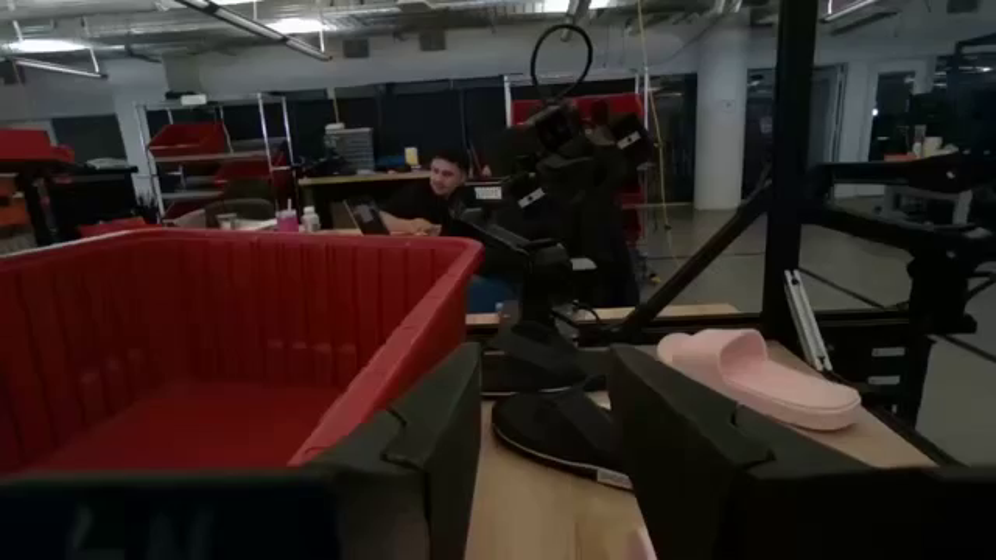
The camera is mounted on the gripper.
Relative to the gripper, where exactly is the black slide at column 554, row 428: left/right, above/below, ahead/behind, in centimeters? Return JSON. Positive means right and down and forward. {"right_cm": 4.5, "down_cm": 26.8, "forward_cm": 35.0}
